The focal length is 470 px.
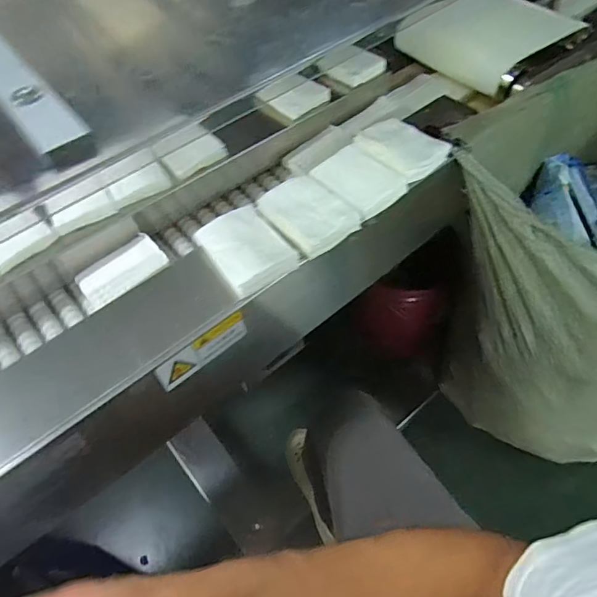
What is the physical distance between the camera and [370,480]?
2.055 ft

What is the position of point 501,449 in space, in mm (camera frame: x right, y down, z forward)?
(555, 413, 1300)

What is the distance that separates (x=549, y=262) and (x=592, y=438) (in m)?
0.552

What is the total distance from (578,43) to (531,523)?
1131 millimetres

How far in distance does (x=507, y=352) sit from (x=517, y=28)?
535 millimetres

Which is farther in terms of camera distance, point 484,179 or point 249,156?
point 249,156

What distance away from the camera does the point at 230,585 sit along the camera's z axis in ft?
1.108

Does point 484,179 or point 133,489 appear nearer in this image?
point 484,179

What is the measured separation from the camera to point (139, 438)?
111.5cm

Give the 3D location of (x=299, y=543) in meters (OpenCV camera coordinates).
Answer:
(0.002, 0.537, 1.043)

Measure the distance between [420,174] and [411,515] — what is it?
424 millimetres

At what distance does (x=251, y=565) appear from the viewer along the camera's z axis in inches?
13.73

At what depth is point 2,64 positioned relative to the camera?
34.0 cm

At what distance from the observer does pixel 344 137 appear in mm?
680

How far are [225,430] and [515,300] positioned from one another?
76.0 cm

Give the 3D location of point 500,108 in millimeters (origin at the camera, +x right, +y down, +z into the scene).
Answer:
(277, -260, 650)

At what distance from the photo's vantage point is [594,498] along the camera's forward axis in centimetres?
116.8

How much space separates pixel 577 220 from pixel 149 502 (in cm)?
118.0

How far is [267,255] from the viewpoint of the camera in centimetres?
49.4

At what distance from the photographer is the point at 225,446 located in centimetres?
117.8

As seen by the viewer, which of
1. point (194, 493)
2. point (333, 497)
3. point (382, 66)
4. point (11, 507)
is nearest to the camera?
point (333, 497)

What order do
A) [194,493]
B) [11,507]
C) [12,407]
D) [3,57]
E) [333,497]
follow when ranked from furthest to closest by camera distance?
[194,493]
[11,507]
[333,497]
[12,407]
[3,57]
